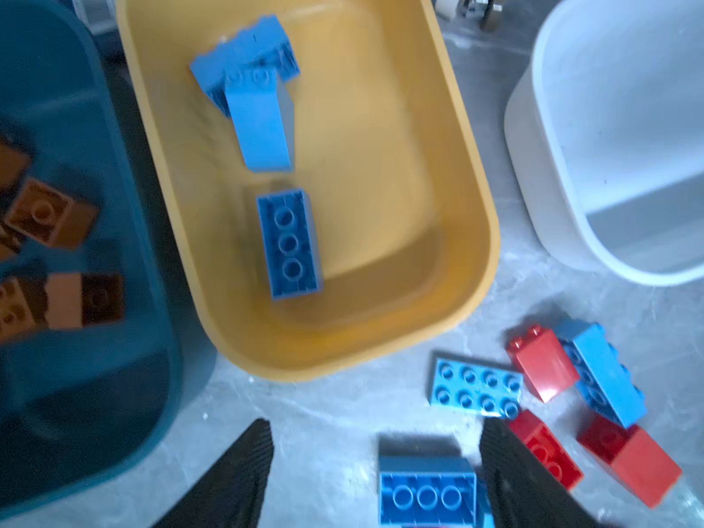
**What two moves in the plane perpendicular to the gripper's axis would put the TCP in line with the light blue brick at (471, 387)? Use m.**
right by 0.061 / down by 0.079

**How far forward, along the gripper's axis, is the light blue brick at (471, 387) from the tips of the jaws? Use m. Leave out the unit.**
0.087

